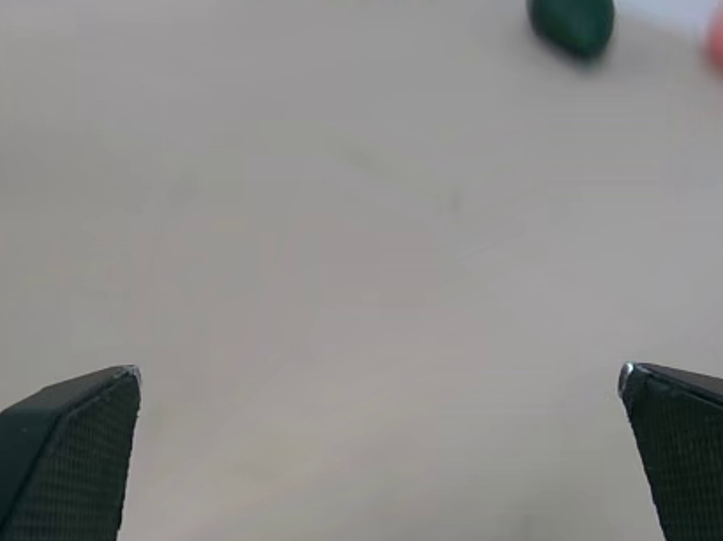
What's the depth to pixel (672, 473)?
1: 0.090 metres
2: 0.163 metres
1
What's the camera's distance to pixel (124, 434)?
1: 0.142 metres
2: 0.089 metres
3: 0.056 metres
2
How far away does pixel (127, 390) sit from the point where this was shot?
1: 0.045 metres
2: 0.090 metres
3: 0.064 metres
2
depth of pixel (603, 67)
1: 0.288 metres
2: 0.086 metres
3: 0.527 metres
4: 0.158 metres
3
Tell me the distance from the camera to pixel (708, 474).
1: 0.083 metres
2: 0.044 metres
3: 0.013 metres
4: 0.024 metres
1
How far would I have to move to get from pixel (603, 67) to pixel (127, 390) in a straight line?
1: 0.510 metres
2: 0.250 metres
1
